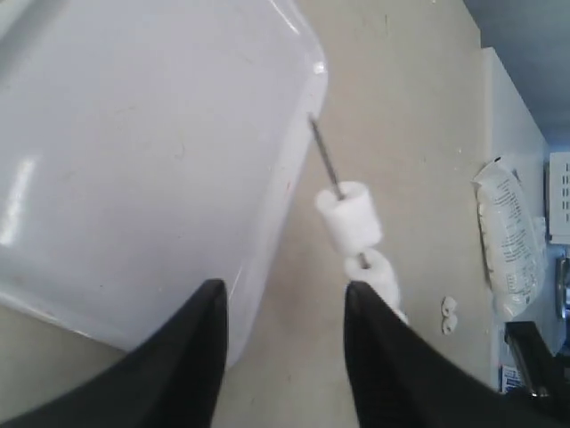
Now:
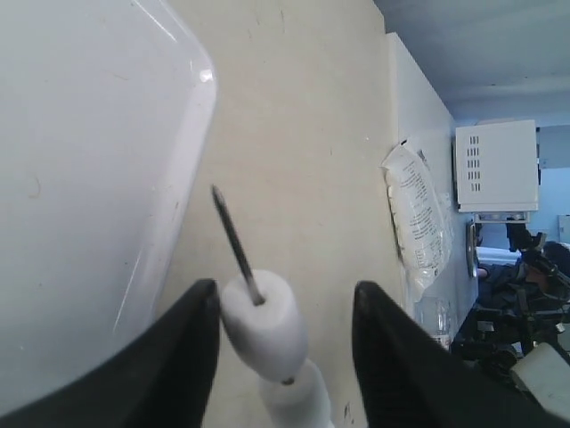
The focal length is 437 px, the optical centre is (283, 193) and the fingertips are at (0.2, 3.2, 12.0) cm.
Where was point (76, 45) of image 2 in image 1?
[216, 28]
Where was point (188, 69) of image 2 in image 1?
[304, 61]
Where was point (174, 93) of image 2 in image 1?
[290, 81]
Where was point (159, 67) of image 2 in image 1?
[281, 56]
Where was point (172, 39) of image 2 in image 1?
[293, 32]
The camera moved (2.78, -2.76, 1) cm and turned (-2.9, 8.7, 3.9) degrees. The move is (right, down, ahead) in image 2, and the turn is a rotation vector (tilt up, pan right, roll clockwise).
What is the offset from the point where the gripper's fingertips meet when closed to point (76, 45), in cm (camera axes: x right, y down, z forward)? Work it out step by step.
In image 1: (216, 28)
Lens distortion: small
Corrected for the turn = (216, 28) rotated by (2.9, -8.7, -3.9) degrees = (131, 3)
Parallax in x = 131 - 76 = 55 px
Pixels from centre = 131 - 283 = -152 px
Depth = (focal length * move right - pixels from centre * move ahead) / parallax = (437 * 2.78 - (-152) * 1) / 55 = (1214.86 - (-152)) / 55 = 1366.86 / 55 = 24.9 cm
Right of the camera = (x - centre x) * depth / focal length = (76 - 283) * 24.9 / 437 = -11.8 cm
Down from the camera = (y - centre y) * depth / focal length = (45 - 193) * 24.9 / 437 = -8.4 cm
Offset = (right, down, depth) - fingertips = (-11.8, -8.4, 24.9) - (0.2, 3.2, 12.0) = (-12.0, -11.6, 12.9) cm
Between the fingers? no
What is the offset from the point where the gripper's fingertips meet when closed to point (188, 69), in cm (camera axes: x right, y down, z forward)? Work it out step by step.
In image 1: (304, 61)
Lens distortion: small
Corrected for the turn = (304, 61) rotated by (2.9, -8.7, -3.9) degrees = (227, 37)
Parallax in x = 227 - 188 = 39 px
Pixels from centre = 227 - 283 = -56 px
Depth = (focal length * move right - pixels from centre * move ahead) / parallax = (437 * 2.78 - (-56) * 1) / 39 = (1214.86 - (-56)) / 39 = 1270.86 / 39 = 32.6 cm
Right of the camera: about -7.1 cm
Down from the camera: about -9.1 cm
Offset = (right, down, depth) - fingertips = (-7.1, -9.1, 32.6) - (0.2, 3.2, 12.0) = (-7.3, -12.3, 20.6) cm
Between the fingers? no
